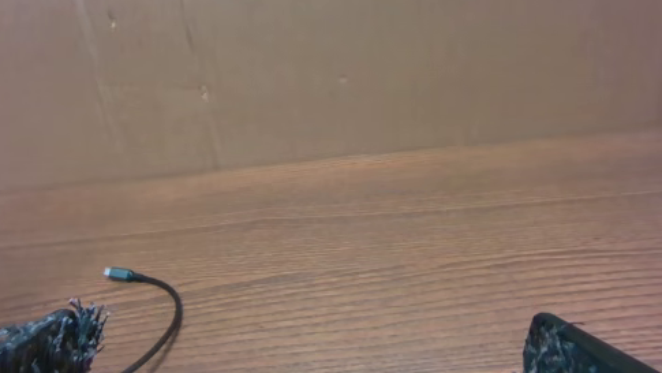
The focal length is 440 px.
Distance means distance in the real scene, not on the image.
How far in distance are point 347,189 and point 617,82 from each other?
0.381 m

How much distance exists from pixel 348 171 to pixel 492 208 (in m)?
0.191

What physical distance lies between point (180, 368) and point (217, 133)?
36.8 centimetres

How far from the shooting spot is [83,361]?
0.091 m

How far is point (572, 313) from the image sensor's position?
1.098ft

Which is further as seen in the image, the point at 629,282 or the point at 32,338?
the point at 629,282

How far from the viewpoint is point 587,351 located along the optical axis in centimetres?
7.8

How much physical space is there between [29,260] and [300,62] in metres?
0.400

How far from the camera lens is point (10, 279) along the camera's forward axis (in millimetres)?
454

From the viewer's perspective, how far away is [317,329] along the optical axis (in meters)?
0.347

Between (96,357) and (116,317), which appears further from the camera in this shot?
(116,317)

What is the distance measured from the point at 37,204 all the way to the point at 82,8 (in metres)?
0.282

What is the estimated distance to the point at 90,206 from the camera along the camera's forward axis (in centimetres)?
58.6

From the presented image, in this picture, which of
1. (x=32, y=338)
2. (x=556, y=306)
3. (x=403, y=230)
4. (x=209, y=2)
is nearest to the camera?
(x=32, y=338)

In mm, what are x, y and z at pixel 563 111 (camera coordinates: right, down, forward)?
(311, -101, 602)

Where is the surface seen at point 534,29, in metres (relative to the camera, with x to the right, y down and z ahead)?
(0.254, -0.196, 0.555)

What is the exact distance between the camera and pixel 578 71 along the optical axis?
578mm

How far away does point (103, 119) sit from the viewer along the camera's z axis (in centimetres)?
61.8

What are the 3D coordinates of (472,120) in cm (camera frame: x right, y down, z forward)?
(19.4, -9.0, 61.1)

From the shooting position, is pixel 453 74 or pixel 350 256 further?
pixel 453 74

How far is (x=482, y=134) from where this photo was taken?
62.0cm

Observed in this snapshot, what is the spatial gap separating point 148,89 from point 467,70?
432mm

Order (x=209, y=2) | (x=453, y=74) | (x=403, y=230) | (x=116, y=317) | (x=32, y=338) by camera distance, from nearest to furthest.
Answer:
(x=32, y=338) → (x=116, y=317) → (x=403, y=230) → (x=209, y=2) → (x=453, y=74)
